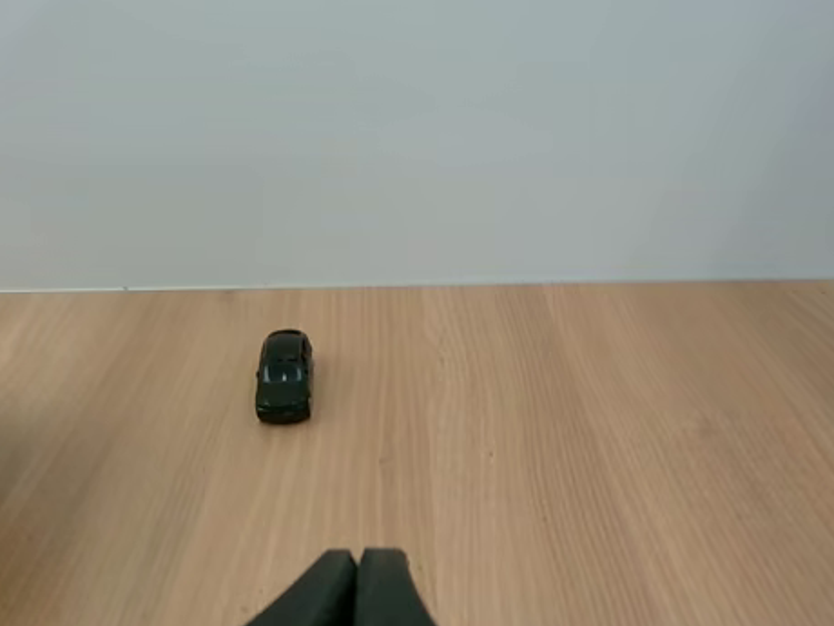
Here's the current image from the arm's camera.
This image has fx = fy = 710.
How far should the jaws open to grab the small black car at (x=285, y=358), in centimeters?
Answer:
~2.8cm
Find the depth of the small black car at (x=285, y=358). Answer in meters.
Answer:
~0.375m
